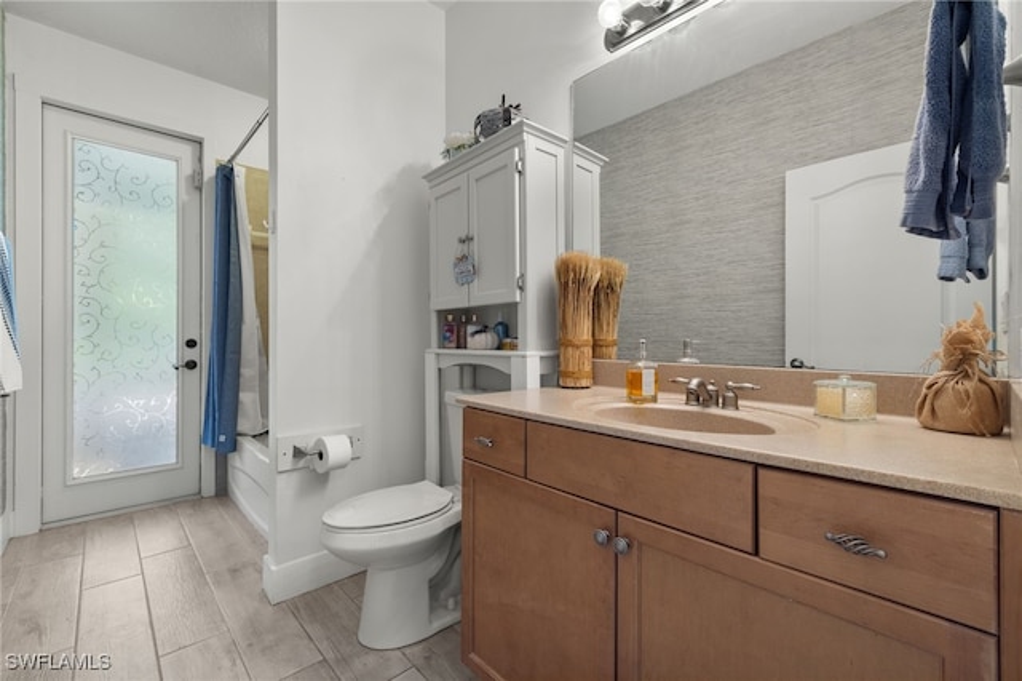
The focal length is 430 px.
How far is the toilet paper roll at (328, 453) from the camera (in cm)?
181.0
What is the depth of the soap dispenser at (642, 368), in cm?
127.5
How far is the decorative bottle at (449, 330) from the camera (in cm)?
203.5
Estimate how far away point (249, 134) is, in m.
2.49
